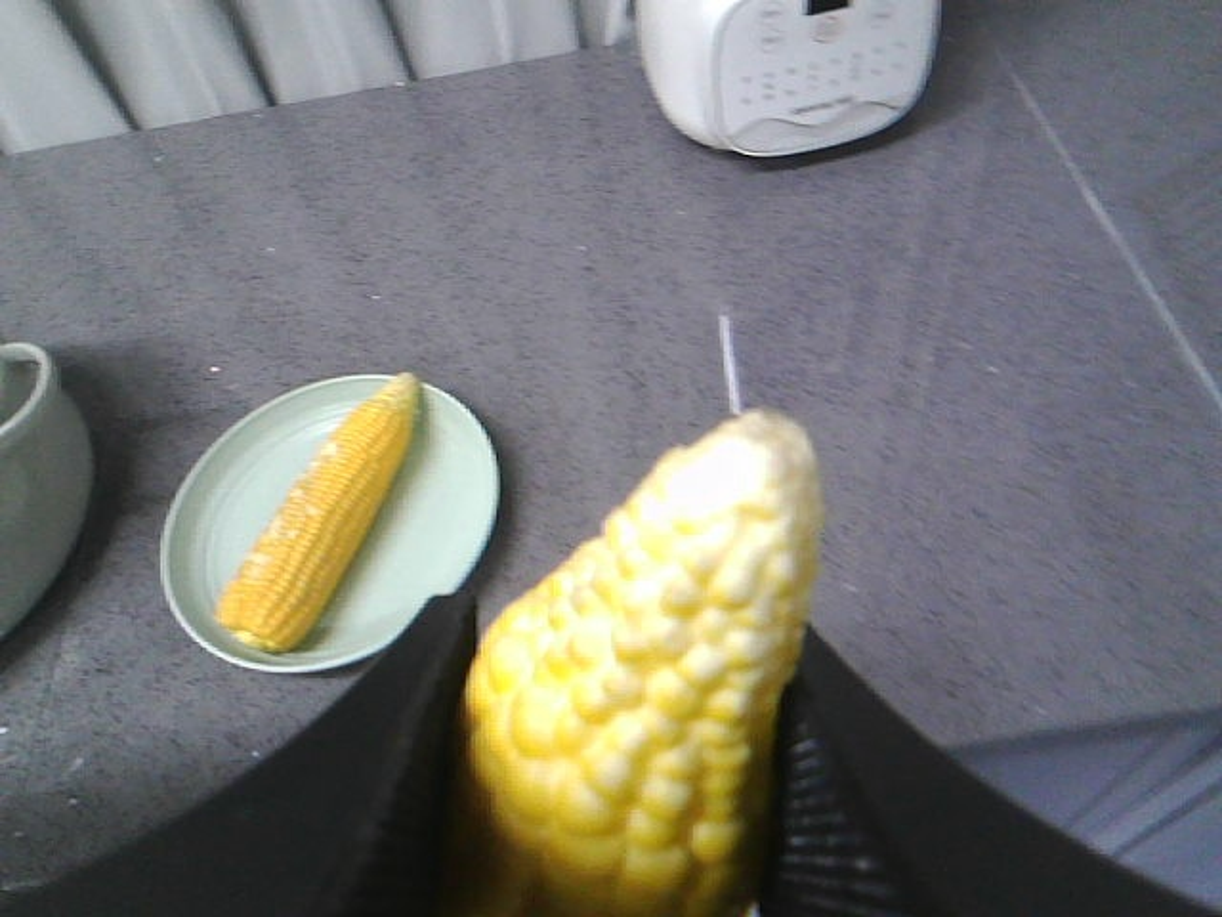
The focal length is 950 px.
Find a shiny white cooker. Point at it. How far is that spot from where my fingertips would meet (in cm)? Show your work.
Where the fingertips would meet: at (608, 664), depth ≈ 12.0 cm
Shiny white cooker: at (793, 65), depth ≈ 64.1 cm
Ahead = object depth - fingertip depth = 64.1 - 12.0 = 52.1 cm
Right of the fingertips ≈ 12.5 cm
Down from the fingertips ≈ -27.4 cm
Straight-line distance = sqrt(ahead^2 + right^2 + down^2) = sqrt(52.1^2 + 12.5^2 + (-27.4)^2) = 60.2 cm
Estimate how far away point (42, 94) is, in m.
0.807
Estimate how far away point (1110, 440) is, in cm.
52.2
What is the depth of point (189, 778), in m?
0.480
